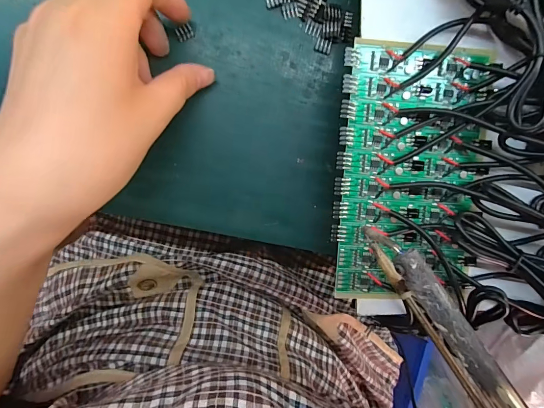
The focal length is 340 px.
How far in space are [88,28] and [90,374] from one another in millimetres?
239

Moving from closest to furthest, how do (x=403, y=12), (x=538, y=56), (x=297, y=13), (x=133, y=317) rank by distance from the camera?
(x=538, y=56)
(x=403, y=12)
(x=297, y=13)
(x=133, y=317)

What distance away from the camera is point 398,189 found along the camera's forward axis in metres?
0.189

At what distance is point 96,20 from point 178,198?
0.106 metres

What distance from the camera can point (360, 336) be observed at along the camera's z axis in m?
0.347

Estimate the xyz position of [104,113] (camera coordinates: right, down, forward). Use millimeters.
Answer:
(-69, -38, 145)

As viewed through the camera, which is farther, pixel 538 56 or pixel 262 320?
pixel 262 320

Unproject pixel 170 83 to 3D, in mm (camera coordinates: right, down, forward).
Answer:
(-52, -62, 178)

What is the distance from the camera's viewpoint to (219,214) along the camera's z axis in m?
0.222

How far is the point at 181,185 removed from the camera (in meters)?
0.218

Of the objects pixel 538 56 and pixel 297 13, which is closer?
pixel 538 56

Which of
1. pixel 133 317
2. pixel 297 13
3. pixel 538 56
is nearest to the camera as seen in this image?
pixel 538 56

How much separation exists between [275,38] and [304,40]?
0.018 meters

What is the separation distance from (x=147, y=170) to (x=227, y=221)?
0.189 ft

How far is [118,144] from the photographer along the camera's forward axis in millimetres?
154

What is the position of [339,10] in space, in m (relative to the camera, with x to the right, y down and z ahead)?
(0.041, -0.118, 0.207)

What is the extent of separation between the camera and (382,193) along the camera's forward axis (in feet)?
0.624

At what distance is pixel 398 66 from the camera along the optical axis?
18.1cm

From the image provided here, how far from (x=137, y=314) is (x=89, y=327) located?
0.167 ft

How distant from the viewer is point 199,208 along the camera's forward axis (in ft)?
0.723

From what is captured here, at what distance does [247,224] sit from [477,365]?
14.2 centimetres

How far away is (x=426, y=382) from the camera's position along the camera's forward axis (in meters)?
0.787

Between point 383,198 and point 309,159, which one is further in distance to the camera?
point 309,159
